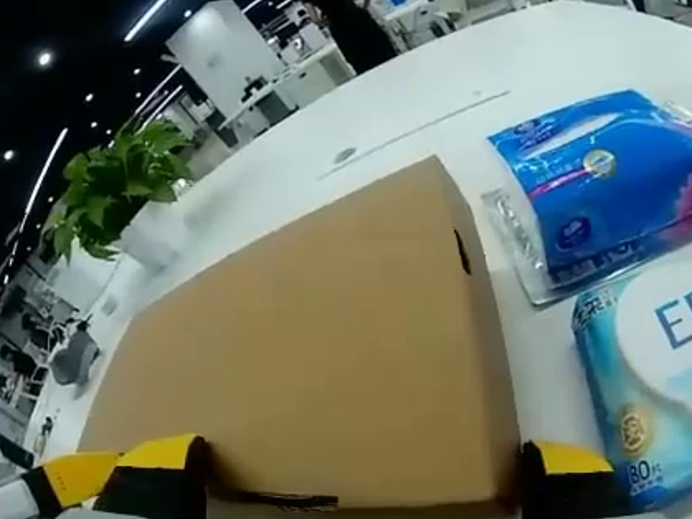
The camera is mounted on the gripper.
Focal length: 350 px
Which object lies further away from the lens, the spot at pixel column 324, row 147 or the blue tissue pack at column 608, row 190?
the spot at pixel column 324, row 147
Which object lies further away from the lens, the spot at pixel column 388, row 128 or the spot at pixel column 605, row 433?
the spot at pixel column 388, row 128
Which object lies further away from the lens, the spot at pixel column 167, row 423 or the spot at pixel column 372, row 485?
the spot at pixel column 167, row 423
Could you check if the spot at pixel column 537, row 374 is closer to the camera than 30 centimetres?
yes
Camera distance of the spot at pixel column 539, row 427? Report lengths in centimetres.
about 13.4 centimetres
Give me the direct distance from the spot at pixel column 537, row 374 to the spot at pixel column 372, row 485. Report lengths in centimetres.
about 12.3 centimetres
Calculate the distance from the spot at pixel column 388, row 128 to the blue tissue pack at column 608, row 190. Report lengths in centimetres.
about 38.9 centimetres
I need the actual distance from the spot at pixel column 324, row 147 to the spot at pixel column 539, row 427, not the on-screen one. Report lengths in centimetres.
about 54.4 centimetres
